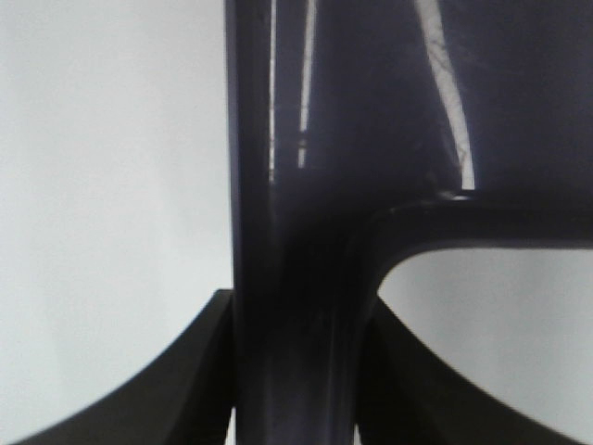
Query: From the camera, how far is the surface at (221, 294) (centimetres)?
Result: 11.2
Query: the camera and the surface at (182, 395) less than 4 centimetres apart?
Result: No.
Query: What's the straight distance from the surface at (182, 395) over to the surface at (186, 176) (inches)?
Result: 6.2
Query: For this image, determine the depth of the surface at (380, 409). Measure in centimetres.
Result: 9.1
